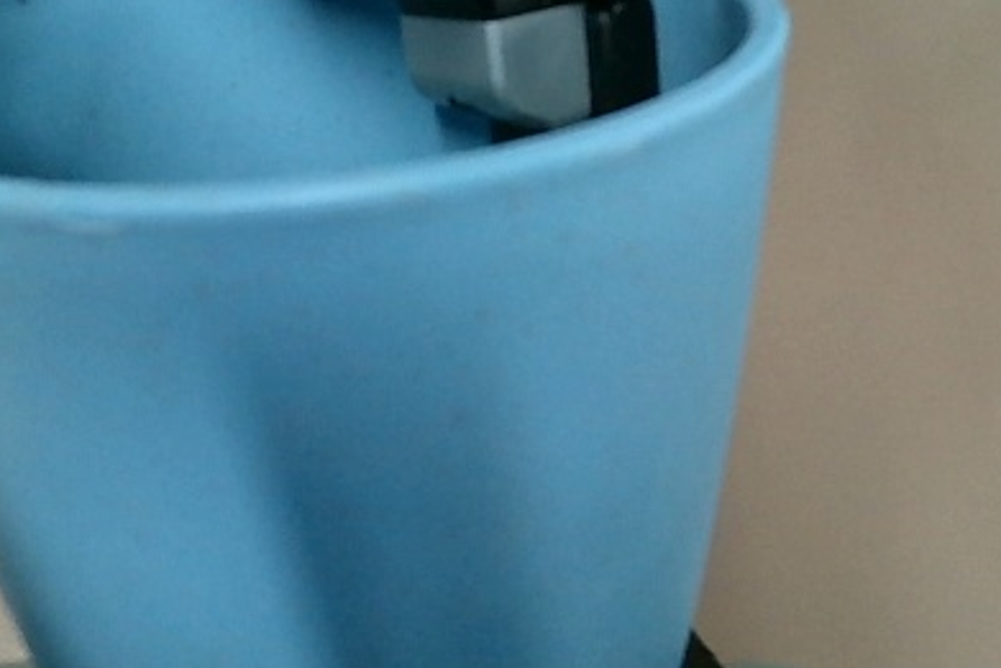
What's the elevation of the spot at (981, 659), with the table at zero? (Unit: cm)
Its height is 0.0 cm.
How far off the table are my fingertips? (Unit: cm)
I'd estimate 29.7 cm.
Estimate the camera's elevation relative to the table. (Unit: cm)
It's 47.1 cm up.
